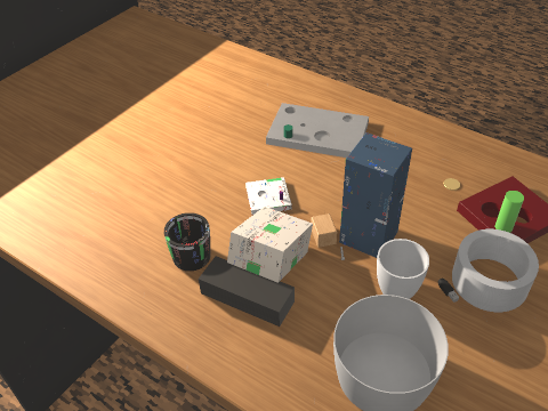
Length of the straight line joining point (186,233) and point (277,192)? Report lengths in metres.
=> 0.155 meters.
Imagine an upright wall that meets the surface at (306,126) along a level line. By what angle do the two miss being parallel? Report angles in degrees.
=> 89°.
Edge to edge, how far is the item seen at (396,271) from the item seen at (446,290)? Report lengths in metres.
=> 0.029 meters.
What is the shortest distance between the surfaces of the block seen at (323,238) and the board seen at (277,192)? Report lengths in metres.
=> 0.048 meters.
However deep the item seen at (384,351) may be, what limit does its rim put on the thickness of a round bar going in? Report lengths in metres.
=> 0.121 meters.
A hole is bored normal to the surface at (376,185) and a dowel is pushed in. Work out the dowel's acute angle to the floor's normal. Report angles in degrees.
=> 90°.
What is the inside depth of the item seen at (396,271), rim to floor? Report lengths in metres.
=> 0.062 meters.
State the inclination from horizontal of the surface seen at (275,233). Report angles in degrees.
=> 21°.
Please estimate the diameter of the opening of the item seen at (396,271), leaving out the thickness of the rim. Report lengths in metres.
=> 0.059 meters.
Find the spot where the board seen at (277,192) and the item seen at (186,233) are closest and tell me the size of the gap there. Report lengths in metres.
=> 0.084 meters.
